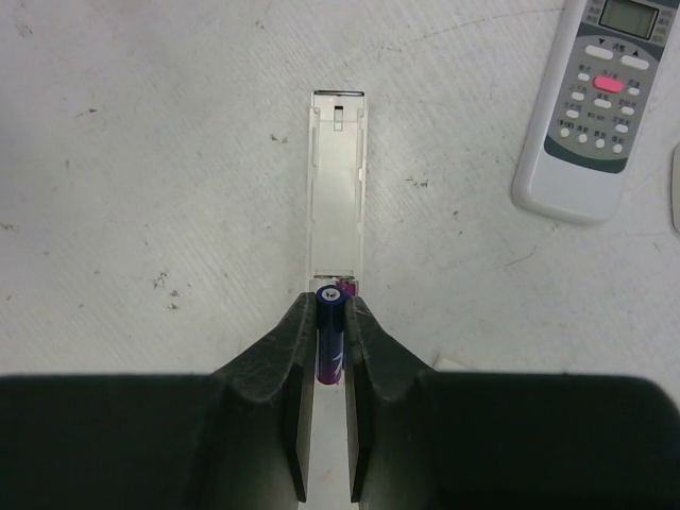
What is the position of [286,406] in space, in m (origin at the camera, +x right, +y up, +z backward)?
(-0.008, -0.023, -0.064)

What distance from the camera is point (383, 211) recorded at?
0.23m

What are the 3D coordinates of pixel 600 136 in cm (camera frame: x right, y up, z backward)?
(13.4, 6.0, -21.1)

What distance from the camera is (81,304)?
230 mm

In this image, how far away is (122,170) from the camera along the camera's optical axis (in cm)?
22.4

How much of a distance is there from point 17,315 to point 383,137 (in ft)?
0.74

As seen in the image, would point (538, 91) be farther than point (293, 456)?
Yes

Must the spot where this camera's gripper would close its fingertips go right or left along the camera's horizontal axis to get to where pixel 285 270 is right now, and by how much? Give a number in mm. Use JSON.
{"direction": "left", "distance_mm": 26}

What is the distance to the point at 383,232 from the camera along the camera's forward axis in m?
0.23

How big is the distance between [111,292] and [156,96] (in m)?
0.11

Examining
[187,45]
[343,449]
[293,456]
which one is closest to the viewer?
[293,456]

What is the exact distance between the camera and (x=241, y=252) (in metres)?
0.23

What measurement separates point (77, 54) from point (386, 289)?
0.679 ft

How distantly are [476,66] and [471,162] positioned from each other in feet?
0.17

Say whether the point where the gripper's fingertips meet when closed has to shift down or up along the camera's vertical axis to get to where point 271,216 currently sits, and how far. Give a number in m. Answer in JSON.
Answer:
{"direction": "up", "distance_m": 0.039}

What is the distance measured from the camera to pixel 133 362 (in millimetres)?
233

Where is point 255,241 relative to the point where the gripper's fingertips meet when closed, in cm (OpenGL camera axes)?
(-4.2, 2.5, -7.9)

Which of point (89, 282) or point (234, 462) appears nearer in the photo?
point (234, 462)

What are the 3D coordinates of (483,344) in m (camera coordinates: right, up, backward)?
(0.083, -0.051, -0.236)

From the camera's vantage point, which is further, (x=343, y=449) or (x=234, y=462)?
(x=343, y=449)

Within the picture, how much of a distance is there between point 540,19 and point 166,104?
0.670 ft

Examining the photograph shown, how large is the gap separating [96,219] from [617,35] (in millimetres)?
286

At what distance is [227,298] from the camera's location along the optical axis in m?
0.23

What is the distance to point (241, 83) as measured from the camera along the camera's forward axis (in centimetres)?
22.1

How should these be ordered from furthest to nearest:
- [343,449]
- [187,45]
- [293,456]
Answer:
[343,449] → [187,45] → [293,456]

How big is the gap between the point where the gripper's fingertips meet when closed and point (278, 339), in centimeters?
5.0

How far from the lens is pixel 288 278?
0.757ft
